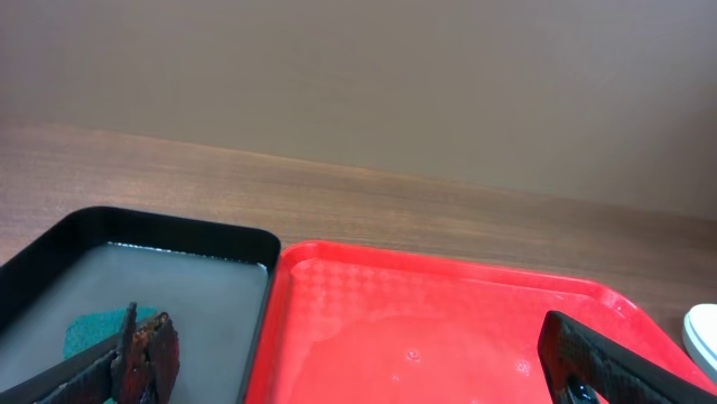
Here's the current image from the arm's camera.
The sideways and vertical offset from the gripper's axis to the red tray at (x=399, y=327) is 3.6 centimeters right and 17.1 centimeters down.
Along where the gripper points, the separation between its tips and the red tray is 17.3 centimeters.
